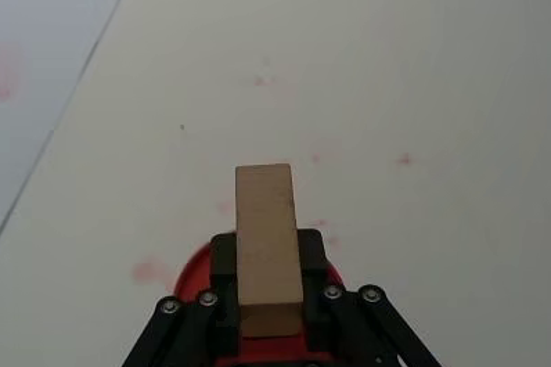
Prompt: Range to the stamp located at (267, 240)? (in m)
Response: Somewhere near 0.157 m.

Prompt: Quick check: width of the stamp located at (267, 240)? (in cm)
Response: Something like 1.7 cm.

